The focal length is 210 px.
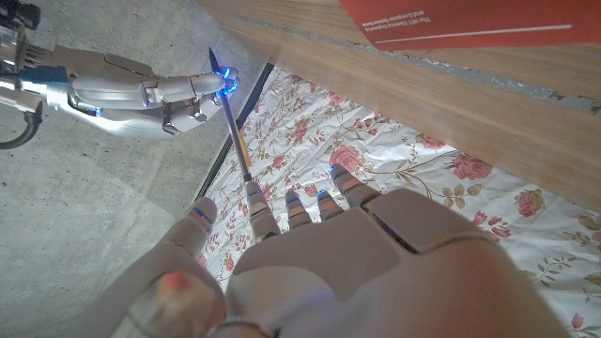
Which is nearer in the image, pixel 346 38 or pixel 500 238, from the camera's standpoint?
pixel 346 38

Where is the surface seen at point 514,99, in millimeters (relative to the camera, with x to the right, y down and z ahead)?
(229, -72, 221)

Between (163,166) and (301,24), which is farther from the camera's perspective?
(163,166)

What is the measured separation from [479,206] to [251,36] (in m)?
0.70

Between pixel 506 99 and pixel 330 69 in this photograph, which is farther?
pixel 330 69

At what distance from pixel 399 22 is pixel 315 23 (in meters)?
0.20

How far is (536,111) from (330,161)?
0.42 metres

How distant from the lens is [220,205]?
905 mm

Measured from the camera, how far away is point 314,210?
60.8 cm

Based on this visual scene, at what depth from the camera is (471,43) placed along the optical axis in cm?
14.2

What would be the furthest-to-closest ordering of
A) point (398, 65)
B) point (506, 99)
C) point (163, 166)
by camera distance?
point (163, 166) → point (398, 65) → point (506, 99)

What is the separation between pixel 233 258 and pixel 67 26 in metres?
0.79

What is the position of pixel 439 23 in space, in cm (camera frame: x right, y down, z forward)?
(9.8, -9.4, 14.4)

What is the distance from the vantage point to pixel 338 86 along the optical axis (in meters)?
0.56

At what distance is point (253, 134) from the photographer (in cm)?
85.8

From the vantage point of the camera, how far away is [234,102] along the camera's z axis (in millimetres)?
959

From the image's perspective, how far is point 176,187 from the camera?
3.218ft

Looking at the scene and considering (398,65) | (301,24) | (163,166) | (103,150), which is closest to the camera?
(398,65)

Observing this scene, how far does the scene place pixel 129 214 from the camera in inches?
35.78

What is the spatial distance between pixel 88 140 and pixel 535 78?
1042 millimetres

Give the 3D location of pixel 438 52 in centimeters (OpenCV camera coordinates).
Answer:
(15.3, -12.1, 22.6)

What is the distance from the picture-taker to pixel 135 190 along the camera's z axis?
2.871ft

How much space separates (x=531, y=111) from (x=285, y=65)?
609mm
